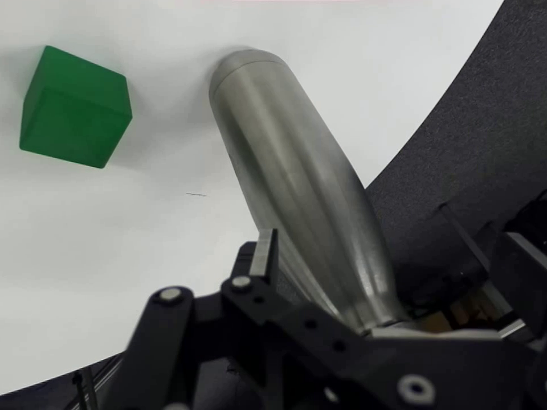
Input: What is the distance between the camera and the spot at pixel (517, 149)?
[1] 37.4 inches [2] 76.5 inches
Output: 2
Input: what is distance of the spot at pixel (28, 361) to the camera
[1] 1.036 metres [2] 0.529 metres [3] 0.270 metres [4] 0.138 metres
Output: 2
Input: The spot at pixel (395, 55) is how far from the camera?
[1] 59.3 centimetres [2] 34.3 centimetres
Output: 2
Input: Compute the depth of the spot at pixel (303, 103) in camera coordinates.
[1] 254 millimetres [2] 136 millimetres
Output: 1
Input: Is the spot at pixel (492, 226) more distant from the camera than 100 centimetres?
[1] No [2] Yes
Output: 2
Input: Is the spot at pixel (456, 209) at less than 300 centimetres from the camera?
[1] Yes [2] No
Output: 1
